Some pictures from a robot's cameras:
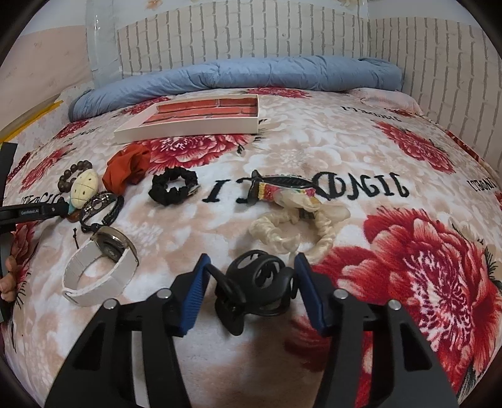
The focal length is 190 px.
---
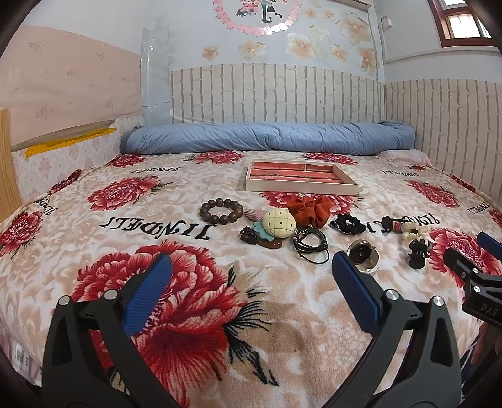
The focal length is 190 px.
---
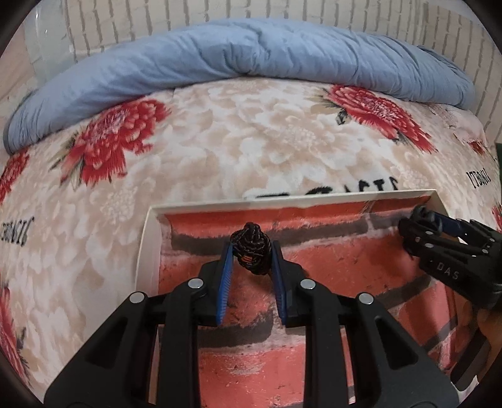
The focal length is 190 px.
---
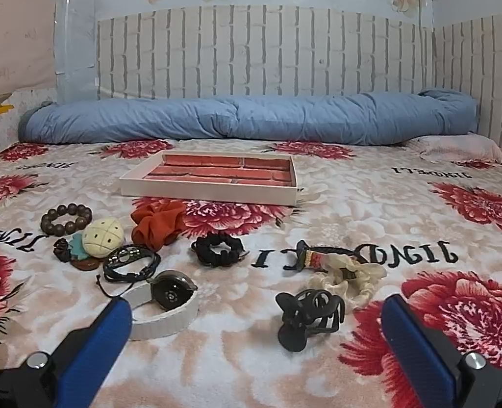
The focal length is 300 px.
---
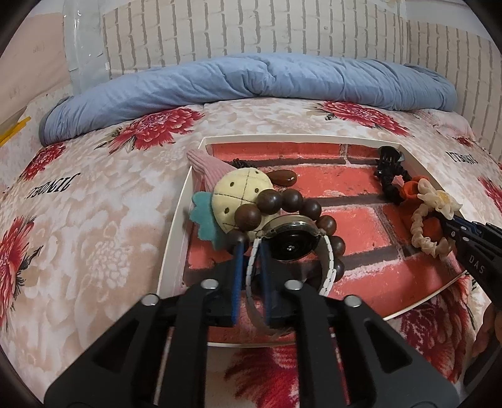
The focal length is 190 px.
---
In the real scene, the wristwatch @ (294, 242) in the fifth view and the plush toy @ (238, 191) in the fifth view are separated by 6 centimeters, point to point.
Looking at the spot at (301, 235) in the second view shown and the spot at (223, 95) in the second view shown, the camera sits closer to the spot at (301, 235) in the second view shown.
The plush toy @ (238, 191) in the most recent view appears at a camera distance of 14 centimeters.
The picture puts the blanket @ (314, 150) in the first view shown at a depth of 29 centimeters.
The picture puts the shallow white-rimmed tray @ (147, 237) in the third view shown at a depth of 13 centimeters.
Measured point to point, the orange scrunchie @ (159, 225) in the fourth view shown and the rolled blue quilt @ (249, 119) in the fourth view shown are 80 centimeters apart.
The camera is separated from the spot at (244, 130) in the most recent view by 35 centimeters.
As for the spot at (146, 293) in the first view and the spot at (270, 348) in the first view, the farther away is the spot at (146, 293) in the first view.
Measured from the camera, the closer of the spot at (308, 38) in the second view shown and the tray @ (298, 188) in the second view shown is the tray @ (298, 188) in the second view shown.
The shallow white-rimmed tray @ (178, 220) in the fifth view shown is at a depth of 15 centimeters.
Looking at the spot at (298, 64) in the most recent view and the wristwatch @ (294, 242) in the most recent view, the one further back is the spot at (298, 64) in the most recent view.
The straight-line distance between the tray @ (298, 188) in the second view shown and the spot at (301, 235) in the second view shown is 21 centimeters.
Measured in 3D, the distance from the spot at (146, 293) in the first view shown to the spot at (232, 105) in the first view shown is 54 centimeters.
